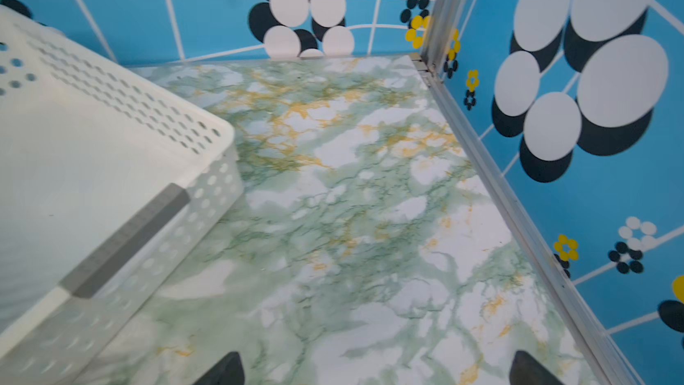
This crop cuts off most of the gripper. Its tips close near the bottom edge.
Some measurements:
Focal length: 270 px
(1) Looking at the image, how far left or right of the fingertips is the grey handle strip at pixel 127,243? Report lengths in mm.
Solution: Left 159 mm.
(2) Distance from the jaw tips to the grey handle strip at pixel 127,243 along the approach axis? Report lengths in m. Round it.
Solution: About 0.09 m.
